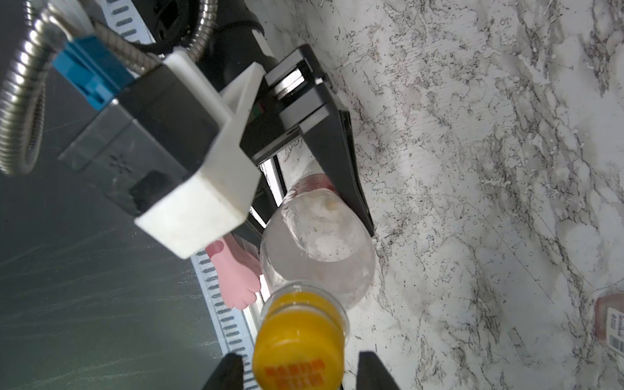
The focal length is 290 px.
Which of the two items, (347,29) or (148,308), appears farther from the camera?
(148,308)

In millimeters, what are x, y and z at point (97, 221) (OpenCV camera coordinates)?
(-250, 29, 322)

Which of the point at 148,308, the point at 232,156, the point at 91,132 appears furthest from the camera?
the point at 148,308

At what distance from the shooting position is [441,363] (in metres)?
0.37

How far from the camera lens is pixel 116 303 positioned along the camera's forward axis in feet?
1.09

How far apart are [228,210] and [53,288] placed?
0.39 meters

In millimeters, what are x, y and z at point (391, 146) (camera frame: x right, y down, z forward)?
(90, -51, 333)

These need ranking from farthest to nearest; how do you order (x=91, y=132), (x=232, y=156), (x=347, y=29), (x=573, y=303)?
(x=573, y=303)
(x=347, y=29)
(x=232, y=156)
(x=91, y=132)

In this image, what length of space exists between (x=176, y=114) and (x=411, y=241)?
319 millimetres

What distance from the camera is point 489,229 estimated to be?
1.155 ft

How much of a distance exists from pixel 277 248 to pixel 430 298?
286 millimetres

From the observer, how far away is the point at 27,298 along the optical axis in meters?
0.33

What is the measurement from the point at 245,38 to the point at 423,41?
24.3 cm

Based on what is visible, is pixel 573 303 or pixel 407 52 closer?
pixel 407 52

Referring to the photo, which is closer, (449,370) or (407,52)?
(407,52)

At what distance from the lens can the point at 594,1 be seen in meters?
0.33

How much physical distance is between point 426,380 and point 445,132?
0.975 ft

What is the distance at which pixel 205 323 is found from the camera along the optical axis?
0.34 meters

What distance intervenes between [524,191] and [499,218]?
4.0 centimetres

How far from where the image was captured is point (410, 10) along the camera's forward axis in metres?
0.32

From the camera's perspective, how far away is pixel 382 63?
32.1cm

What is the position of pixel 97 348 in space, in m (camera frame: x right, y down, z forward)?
(-0.268, 0.178, 0.338)

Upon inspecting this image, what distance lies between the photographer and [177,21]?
0.463 ft
